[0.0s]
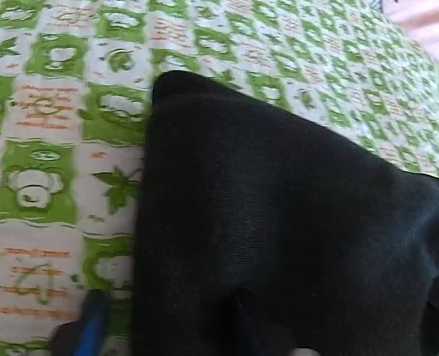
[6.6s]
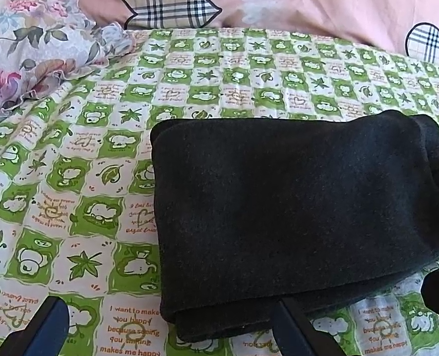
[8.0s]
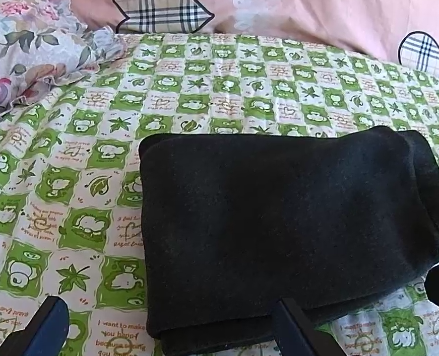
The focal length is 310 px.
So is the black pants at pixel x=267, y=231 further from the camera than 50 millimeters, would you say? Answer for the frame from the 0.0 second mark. yes
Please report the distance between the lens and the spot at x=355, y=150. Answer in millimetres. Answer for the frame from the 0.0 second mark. 158 millimeters
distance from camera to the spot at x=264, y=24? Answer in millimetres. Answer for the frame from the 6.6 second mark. 505 millimeters
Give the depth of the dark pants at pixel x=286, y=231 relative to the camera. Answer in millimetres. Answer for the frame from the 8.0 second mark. 178 millimeters
